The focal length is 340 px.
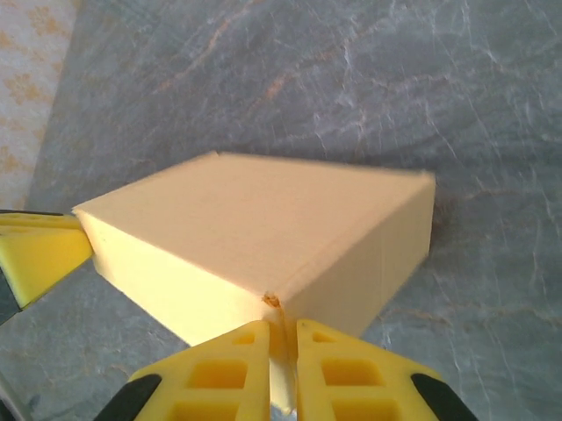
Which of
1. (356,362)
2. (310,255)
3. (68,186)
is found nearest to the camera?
(356,362)

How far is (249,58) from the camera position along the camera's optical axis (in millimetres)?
286

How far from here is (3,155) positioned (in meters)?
0.616

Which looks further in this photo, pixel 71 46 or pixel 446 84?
pixel 71 46

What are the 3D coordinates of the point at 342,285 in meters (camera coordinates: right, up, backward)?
(0.018, -0.024, -0.107)

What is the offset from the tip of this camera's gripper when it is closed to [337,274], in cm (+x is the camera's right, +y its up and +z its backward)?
(1.6, 1.5, -1.0)

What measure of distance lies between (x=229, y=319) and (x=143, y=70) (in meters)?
0.392

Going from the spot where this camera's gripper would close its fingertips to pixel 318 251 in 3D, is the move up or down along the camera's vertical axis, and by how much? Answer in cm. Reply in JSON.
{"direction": "up", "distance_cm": 2.2}

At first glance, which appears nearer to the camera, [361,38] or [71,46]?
[361,38]

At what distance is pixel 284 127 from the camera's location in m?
0.243

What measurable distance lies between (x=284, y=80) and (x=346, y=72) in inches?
2.06

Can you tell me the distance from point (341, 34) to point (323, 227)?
16.8 centimetres

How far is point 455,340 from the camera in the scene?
0.151 meters

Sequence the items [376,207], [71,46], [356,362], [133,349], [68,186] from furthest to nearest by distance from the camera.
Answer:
[71,46], [68,186], [133,349], [376,207], [356,362]

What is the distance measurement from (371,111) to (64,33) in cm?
75.2

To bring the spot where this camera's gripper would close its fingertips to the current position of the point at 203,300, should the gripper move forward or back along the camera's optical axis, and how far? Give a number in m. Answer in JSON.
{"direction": "forward", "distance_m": 0.019}

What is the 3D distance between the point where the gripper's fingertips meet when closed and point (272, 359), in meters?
0.008

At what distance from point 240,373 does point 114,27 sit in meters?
0.575

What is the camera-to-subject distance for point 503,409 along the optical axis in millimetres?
136

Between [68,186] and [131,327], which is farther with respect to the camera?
[68,186]

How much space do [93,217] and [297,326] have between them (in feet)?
0.412

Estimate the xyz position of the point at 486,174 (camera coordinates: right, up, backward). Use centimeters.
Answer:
(9.4, 1.6, -15.8)

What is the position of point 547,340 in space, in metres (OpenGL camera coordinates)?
(0.102, -0.052, -0.132)

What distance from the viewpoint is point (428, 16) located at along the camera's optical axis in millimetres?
192

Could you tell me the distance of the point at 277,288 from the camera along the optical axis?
0.299 feet

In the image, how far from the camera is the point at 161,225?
0.463 feet

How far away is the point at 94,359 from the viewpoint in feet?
1.106
